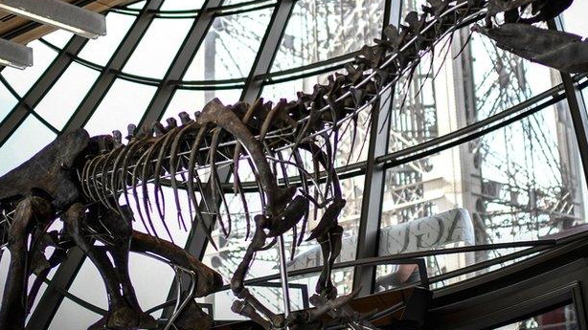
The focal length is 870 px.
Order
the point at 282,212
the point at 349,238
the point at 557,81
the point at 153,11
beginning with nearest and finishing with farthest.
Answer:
the point at 282,212, the point at 557,81, the point at 349,238, the point at 153,11

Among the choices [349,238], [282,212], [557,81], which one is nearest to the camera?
[282,212]

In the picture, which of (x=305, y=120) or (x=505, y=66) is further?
(x=505, y=66)

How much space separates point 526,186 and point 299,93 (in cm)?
360

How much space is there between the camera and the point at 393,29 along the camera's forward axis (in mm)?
4073

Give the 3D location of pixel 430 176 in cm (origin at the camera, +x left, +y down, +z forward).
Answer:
(-123, 10, 781)

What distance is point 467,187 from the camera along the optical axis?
301 inches

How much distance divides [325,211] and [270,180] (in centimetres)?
46

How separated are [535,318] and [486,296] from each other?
403 millimetres

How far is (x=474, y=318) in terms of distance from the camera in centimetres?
691

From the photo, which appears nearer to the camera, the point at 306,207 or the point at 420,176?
the point at 306,207

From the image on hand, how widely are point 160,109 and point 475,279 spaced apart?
4.33m

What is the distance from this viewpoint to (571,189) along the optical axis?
6.90 meters

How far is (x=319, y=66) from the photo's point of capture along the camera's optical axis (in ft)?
28.7

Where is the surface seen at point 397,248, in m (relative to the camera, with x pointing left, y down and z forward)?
(-0.93, 0.75, 7.81)

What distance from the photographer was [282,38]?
9.42m

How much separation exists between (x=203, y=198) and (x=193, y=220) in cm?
416

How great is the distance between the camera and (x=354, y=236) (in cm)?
850

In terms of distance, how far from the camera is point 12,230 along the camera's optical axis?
533cm

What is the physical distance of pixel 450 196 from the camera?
772cm

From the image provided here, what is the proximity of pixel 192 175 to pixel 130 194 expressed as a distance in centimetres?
797

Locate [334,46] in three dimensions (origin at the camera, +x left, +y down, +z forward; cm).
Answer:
(-43, -126, 912)
